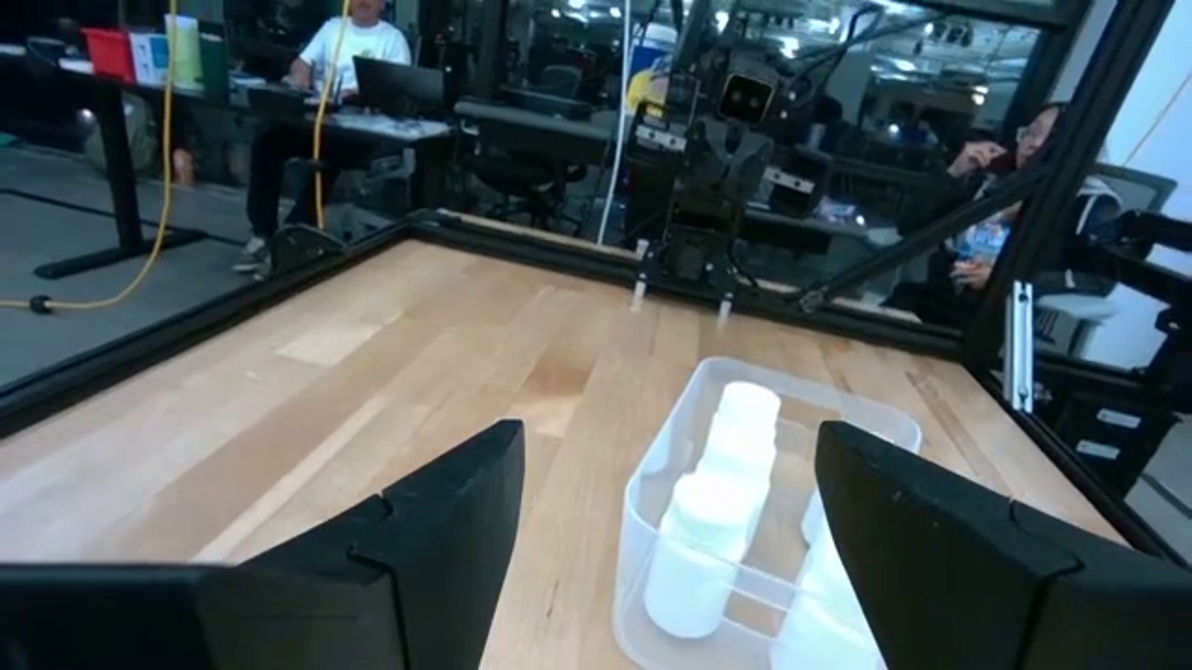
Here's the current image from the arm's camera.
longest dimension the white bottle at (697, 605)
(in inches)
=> 3 inches
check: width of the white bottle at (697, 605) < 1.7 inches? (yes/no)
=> Yes
